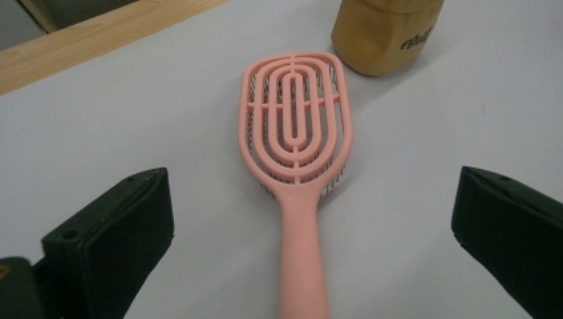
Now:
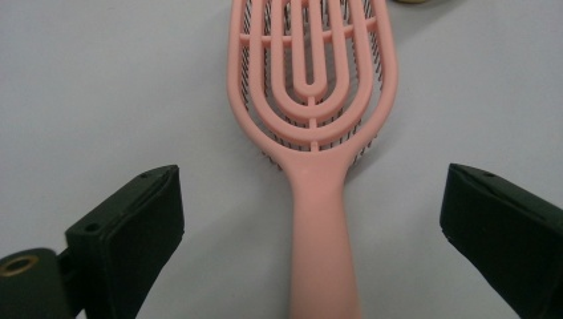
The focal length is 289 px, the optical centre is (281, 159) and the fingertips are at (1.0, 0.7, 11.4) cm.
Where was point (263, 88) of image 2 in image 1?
[262, 139]
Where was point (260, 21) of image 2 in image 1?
[261, 94]
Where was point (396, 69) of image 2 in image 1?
[352, 127]
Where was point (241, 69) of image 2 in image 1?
[246, 126]
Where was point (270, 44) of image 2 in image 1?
[267, 109]
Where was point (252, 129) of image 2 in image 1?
[254, 168]
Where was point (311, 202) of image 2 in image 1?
[294, 221]
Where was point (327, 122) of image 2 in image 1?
[306, 164]
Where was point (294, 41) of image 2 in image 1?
[284, 109]
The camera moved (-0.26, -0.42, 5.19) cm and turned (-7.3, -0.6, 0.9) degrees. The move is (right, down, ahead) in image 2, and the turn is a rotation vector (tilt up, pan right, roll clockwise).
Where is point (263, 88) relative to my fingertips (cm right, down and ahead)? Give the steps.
Same point in image 1: (262, 139)
Lens distortion: small
With the camera's turn undone = (262, 139) rotated by (7.3, 0.6, -0.9) degrees = (264, 102)
Disparity in y = 102 − 88 = 14 px
Pixels from centre = 102 − 159 = -57 px
Depth = (focal length × move down − pixels from centre × move ahead) ÷ disparity = (289 × (-0.42) − (-57) × 5.19) ÷ 14 = (-121.38 − (-295.83)) ÷ 14 = 174.45 ÷ 14 = 12.5 cm
Right of the camera = (x − centre x) × depth ÷ focal length = (263 − 281) × 12.5 ÷ 289 = -0.8 cm
Down from the camera = (y − centre y) × depth ÷ focal length = (88 − 159) × 12.5 ÷ 289 = -3.1 cm
Offset = (right, down, depth) − fingertips = (-0.8, -3.1, 12.5) − (1.0, 0.7, 11.4) = (-1.8, -3.8, 1.1) cm
Would closing now pinch that exact spot? no
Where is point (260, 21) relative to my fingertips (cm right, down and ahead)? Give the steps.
Same point in image 1: (261, 94)
Lens distortion: small
With the camera's turn undone = (261, 94) rotated by (7.3, 0.6, -0.9) degrees = (262, 54)
Disparity in y = 54 − 21 = 33 px
Pixels from centre = 54 − 159 = -105 px
Depth = (focal length × move down − pixels from centre × move ahead) ÷ disparity = (289 × (-0.42) − (-105) × 5.19) ÷ 33 = (-121.38 − (-544.95)) ÷ 33 = 423.57 ÷ 33 = 12.8 cm
Right of the camera = (x − centre x) × depth ÷ focal length = (260 − 281) × 12.8 ÷ 289 = -0.9 cm
Down from the camera = (y − centre y) × depth ÷ focal length = (21 − 159) × 12.8 ÷ 289 = -6.1 cm
Offset = (right, down, depth) − fingertips = (-0.9, -6.1, 12.8) − (1.0, 0.7, 11.4) = (-1.9, -6.8, 1.4) cm
Would closing now pinch that exact spot? no
